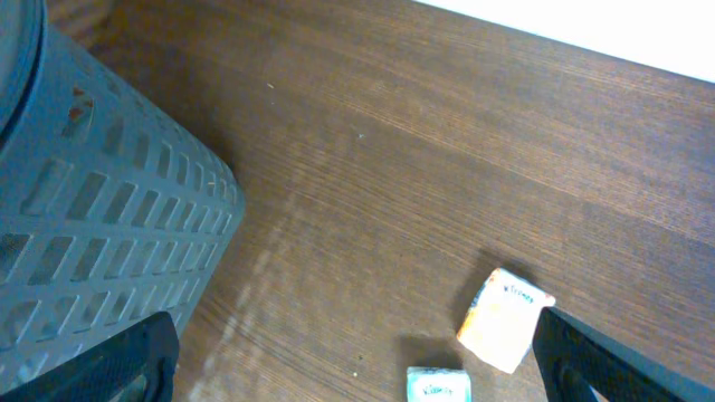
Query: I'm trying to tell which is farther from the camera, point [581, 338] or point [442, 183]. Tell me briefly.
Result: It's point [442, 183].
Query: So how far away from us is point [638, 274] in this picture in centimetres? Tell me briefly.
Result: Around 32.6 cm.
Query: Would point [409, 233] be more than 18 cm from the camera in this shot?
Result: Yes.
Query: Distance of point [566, 283] from camera < 80 cm?
Result: Yes.
Query: Depth estimate for point [441, 313], please. (in centimetres) Tell me briefly.
Result: Depth: 34.8 cm.
Query: What's the camera's distance to point [21, 209] in centimetres? Tell me briefly.
Result: I'd estimate 13.3 cm.
